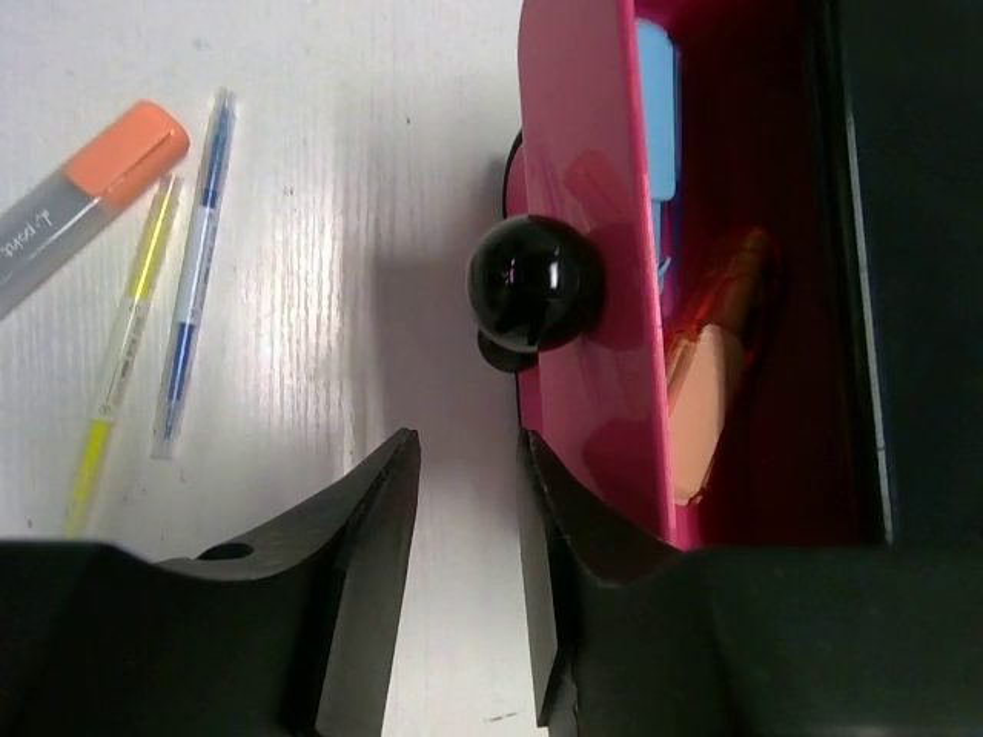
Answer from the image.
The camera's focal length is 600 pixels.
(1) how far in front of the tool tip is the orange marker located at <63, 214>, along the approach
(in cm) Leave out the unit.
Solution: 10.2
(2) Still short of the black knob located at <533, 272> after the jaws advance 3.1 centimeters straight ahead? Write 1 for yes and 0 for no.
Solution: 0
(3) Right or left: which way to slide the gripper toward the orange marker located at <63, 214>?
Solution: left
